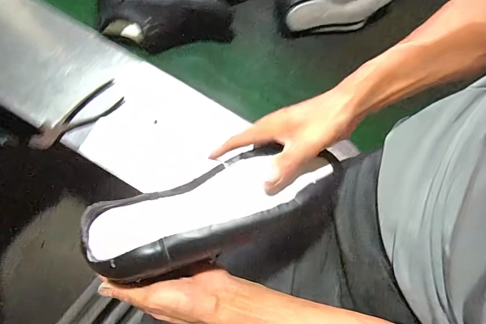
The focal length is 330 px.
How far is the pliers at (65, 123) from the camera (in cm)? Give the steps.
Edges: (28, 141), (114, 83)
Physical size parallel to the image plane ≈ 20.4 cm
Size in the image = √((114 − 28)² + (141 − 83)²) = 104 px
Distance from the camera = focal length × physical size ÷ size in the image = 330 × 20.4 ÷ 104 = 64.7 cm
